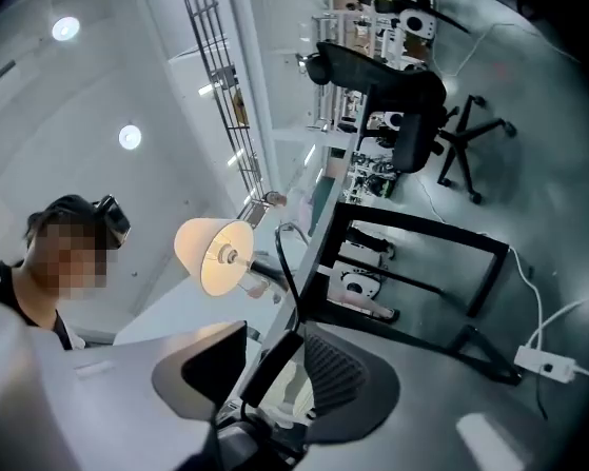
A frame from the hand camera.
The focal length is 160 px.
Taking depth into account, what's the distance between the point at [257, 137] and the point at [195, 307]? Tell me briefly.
That's roughly 345 cm.
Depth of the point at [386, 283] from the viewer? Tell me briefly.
160 cm.
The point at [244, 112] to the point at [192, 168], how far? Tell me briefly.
I'd say 280 cm.
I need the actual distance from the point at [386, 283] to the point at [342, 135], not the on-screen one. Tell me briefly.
About 249 cm apart.
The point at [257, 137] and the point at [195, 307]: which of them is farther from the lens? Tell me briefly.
The point at [257, 137] sits farther back.
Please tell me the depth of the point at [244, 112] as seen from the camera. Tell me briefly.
Depth: 298 cm.
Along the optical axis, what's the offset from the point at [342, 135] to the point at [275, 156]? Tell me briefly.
About 85 cm further away.
